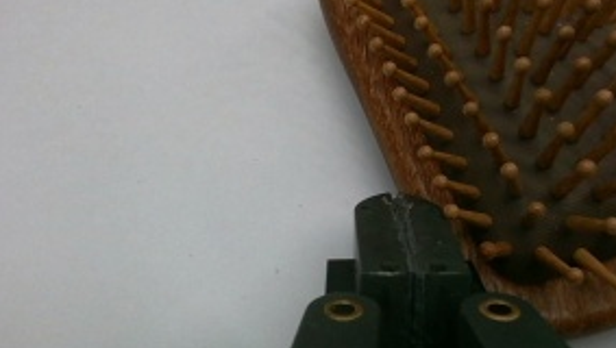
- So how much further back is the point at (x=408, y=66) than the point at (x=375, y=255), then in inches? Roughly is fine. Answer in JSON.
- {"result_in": 1}
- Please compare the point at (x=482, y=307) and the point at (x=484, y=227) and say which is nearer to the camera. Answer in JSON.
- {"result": "point at (x=482, y=307)"}
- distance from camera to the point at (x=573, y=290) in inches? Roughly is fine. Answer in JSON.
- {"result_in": 3}
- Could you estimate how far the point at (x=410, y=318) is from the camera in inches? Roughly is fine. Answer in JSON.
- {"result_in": 3}
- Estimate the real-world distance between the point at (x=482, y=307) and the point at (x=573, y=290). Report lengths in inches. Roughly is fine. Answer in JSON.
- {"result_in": 1}
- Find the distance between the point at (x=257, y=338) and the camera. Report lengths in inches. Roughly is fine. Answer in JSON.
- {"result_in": 4}
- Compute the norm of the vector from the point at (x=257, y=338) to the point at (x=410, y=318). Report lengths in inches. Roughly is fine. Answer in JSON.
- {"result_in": 2}
